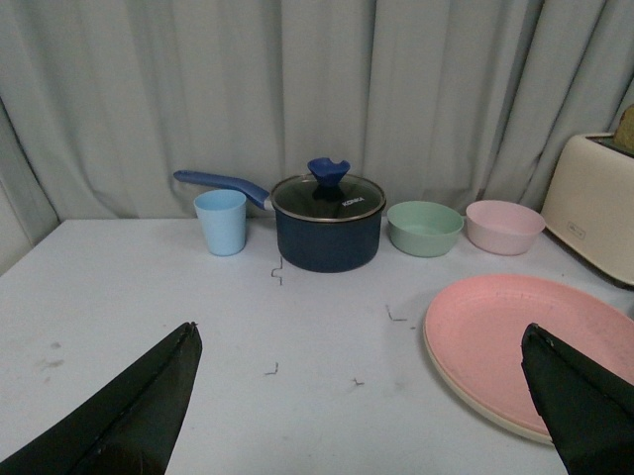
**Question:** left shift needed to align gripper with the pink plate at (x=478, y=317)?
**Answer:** no

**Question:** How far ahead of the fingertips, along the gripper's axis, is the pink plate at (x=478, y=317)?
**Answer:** 11.6in from the fingertips.

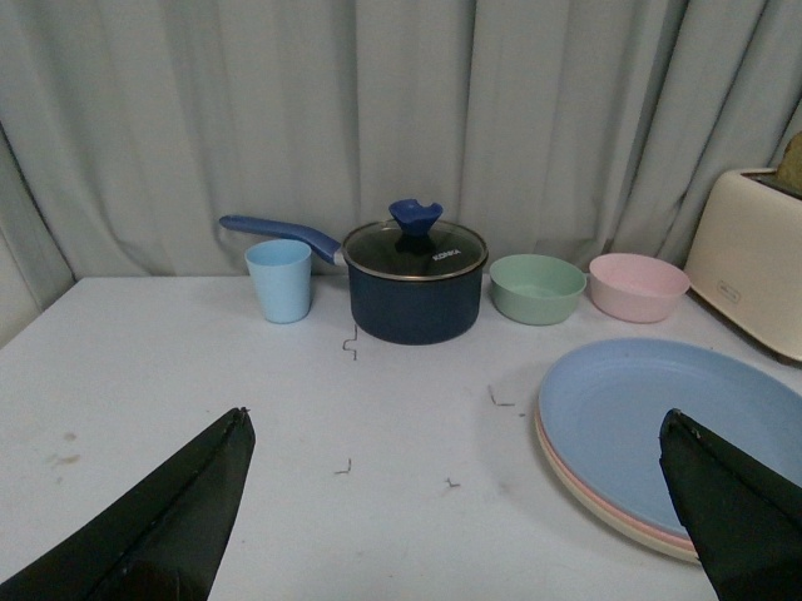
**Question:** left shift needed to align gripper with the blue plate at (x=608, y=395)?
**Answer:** no

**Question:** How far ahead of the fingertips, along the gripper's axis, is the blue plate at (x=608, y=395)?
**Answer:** 11.8in from the fingertips.

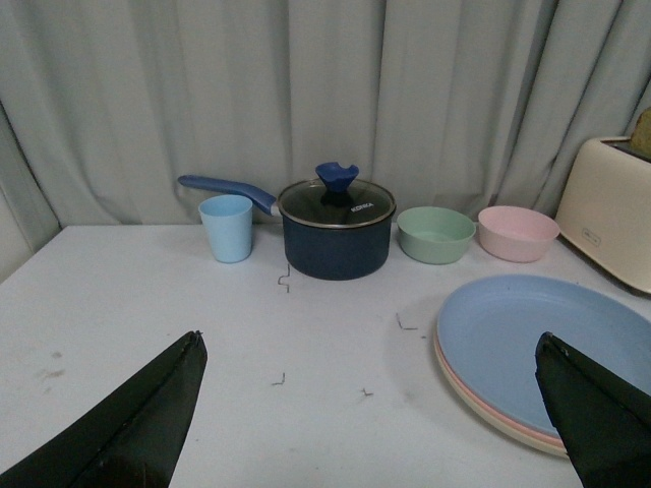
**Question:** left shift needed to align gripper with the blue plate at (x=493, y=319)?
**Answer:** no

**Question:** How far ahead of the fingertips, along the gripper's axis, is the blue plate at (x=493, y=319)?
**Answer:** 11.9in from the fingertips.

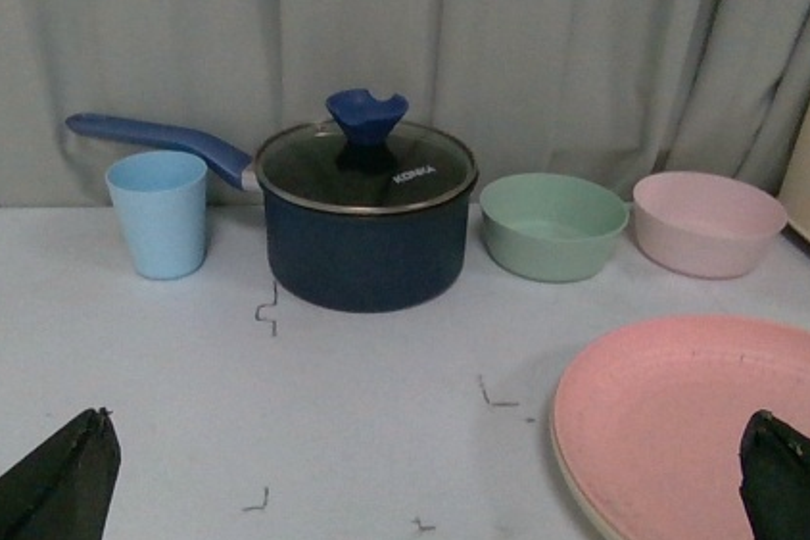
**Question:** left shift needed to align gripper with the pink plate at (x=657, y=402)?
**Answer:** no

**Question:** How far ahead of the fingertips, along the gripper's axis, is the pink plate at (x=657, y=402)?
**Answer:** 11.4in from the fingertips.

